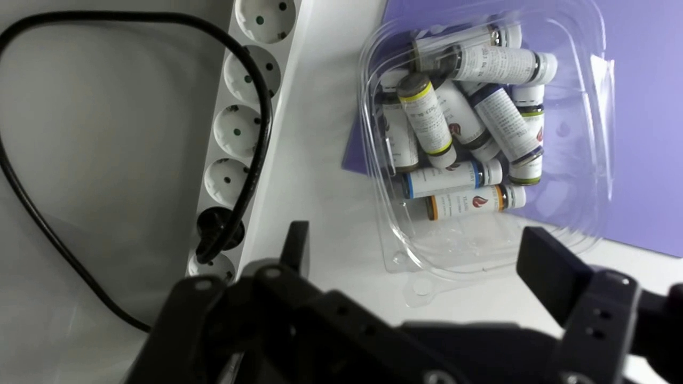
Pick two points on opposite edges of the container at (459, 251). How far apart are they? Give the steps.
Physical span ≈ 20.3 cm
Edge pixels: (367, 165), (613, 127)
Apparent span = √((613 - 367)² + (165 - 127)²) = 249 px
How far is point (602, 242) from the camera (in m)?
0.36
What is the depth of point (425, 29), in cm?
29.6
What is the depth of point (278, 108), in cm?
29.4
